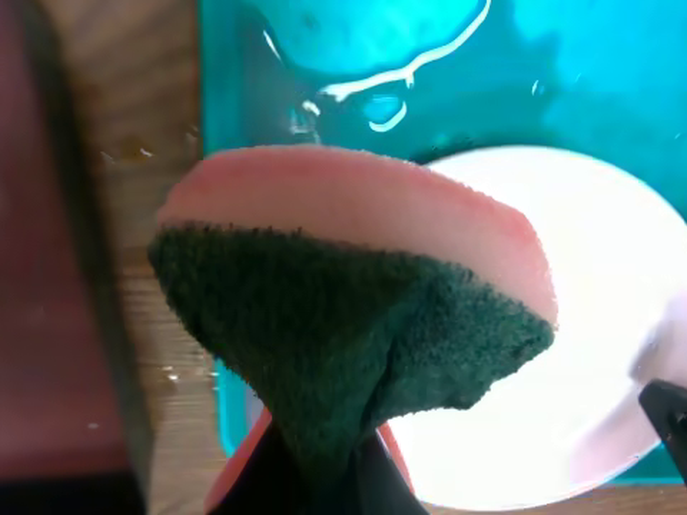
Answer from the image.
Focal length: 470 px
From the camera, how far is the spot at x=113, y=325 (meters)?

0.237 m.

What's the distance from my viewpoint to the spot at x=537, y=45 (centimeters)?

20.3 cm.

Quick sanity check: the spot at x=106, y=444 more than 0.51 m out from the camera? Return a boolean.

False

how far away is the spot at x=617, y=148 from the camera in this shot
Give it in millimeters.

225 mm.

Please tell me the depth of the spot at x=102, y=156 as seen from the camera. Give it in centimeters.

20.3 cm.

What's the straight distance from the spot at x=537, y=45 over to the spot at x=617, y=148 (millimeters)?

65 mm.

